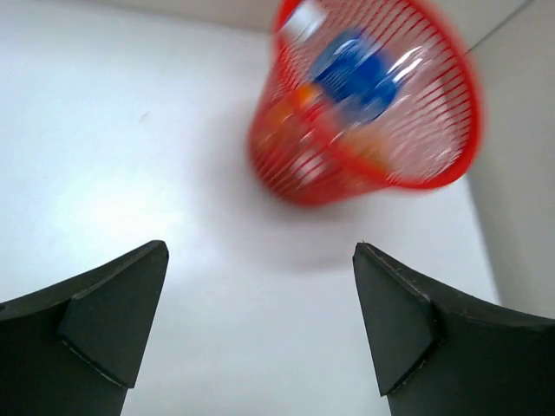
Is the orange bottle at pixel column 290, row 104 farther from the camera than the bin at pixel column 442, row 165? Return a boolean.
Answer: False
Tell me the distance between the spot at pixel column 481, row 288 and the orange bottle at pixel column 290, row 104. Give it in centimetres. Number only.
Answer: 50.5
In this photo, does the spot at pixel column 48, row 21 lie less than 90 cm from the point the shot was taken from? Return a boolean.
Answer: True
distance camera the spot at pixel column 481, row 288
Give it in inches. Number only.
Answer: 23.5
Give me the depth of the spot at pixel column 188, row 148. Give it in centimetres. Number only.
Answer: 46.1
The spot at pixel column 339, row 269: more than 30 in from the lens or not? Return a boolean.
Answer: False
